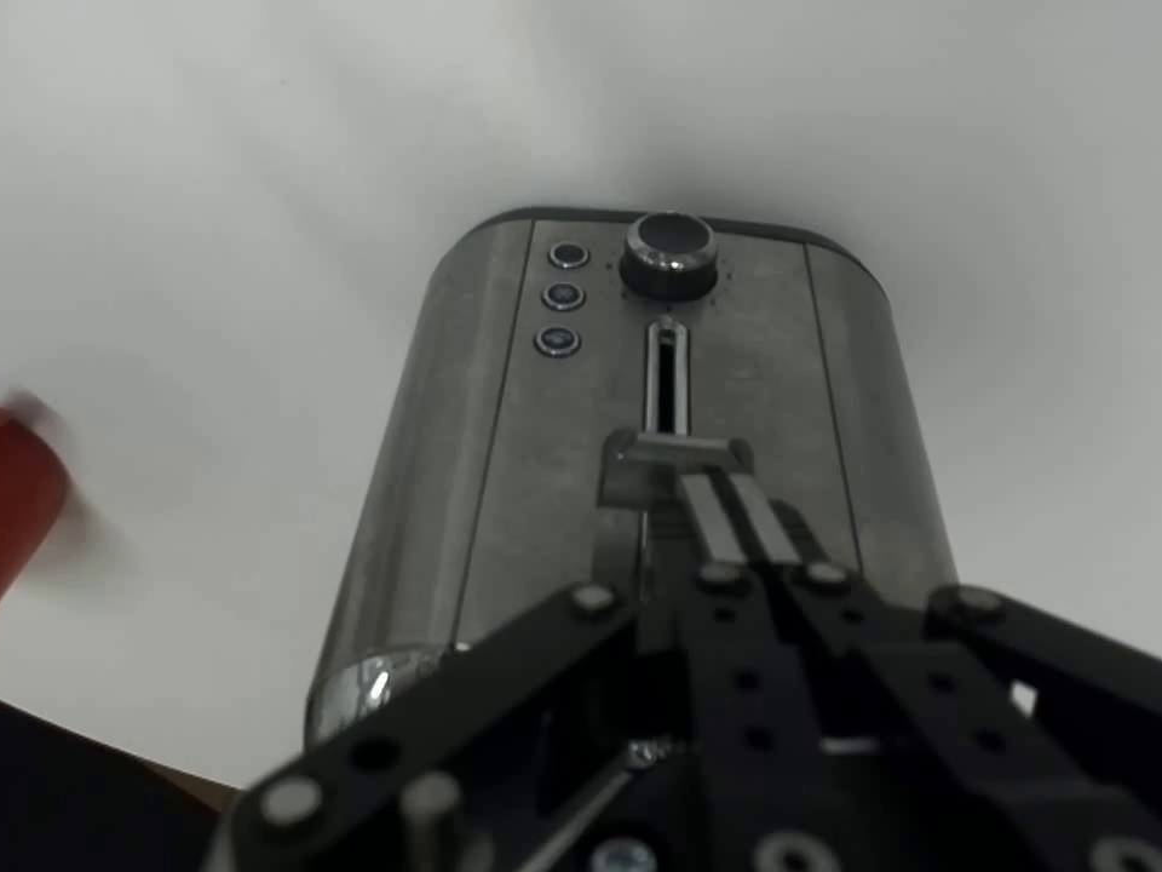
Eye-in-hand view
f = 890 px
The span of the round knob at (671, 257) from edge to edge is 25 millimetres.
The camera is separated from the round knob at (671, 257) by 234 millimetres.
